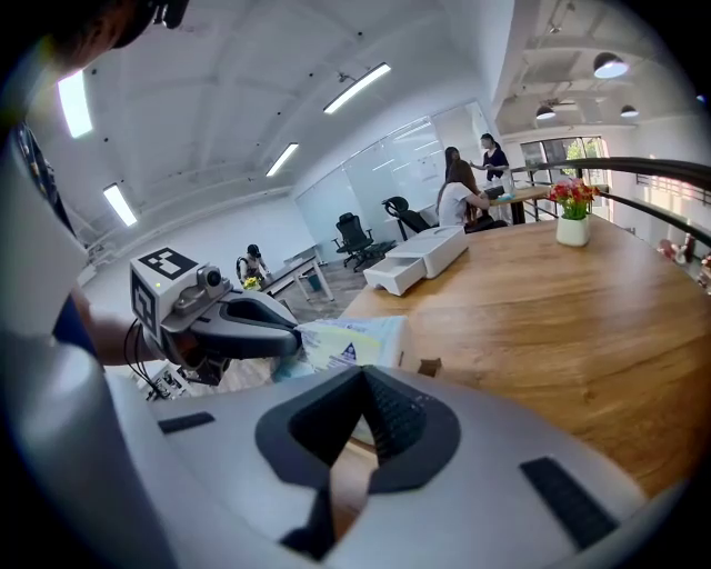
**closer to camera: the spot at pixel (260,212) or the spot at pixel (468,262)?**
Closer: the spot at pixel (468,262)

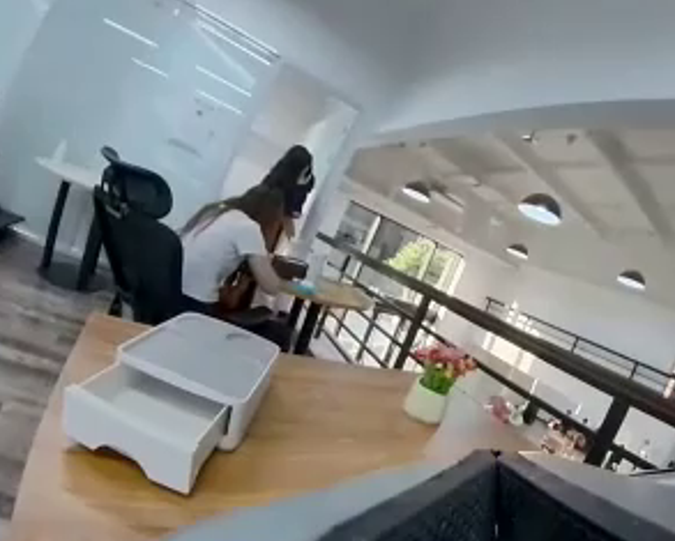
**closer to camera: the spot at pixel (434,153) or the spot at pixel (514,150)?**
Closer: the spot at pixel (514,150)

